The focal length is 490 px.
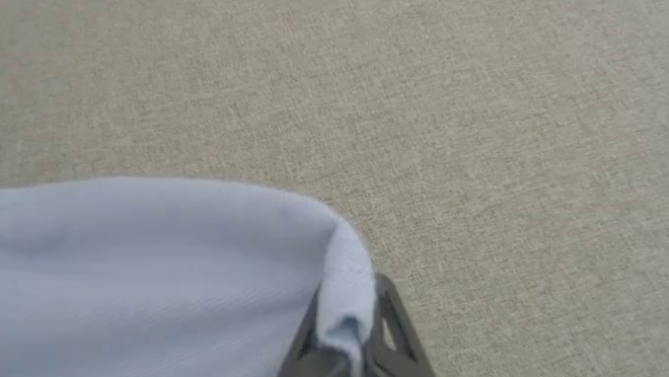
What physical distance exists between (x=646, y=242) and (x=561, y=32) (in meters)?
0.109

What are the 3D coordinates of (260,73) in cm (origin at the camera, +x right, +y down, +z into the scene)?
(-3.1, -4.9, 21.5)

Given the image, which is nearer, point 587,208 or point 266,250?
point 266,250

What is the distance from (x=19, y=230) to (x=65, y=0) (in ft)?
0.497

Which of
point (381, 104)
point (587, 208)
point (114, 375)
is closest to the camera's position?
point (114, 375)

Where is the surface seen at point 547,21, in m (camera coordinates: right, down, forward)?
(0.099, -0.078, 0.232)

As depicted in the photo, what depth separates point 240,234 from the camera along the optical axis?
0.152 meters

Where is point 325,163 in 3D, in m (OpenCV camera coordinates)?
(-0.003, -0.009, 0.188)

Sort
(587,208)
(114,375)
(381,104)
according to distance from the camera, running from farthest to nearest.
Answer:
(381,104)
(587,208)
(114,375)

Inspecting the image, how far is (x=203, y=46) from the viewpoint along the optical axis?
0.228 m

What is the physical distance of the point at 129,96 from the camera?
0.211 m

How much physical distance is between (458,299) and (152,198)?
10.5cm

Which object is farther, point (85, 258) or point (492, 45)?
point (492, 45)

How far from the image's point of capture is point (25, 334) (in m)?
0.152

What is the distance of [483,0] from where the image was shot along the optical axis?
0.242 m

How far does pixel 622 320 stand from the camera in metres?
0.149

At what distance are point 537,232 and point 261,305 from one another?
0.323 ft

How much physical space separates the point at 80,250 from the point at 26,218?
23mm

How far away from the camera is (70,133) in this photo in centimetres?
20.0

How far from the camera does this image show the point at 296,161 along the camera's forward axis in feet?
0.616

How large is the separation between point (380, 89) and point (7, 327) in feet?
0.533

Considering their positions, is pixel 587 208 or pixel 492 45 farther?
pixel 492 45

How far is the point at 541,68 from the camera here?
214 mm
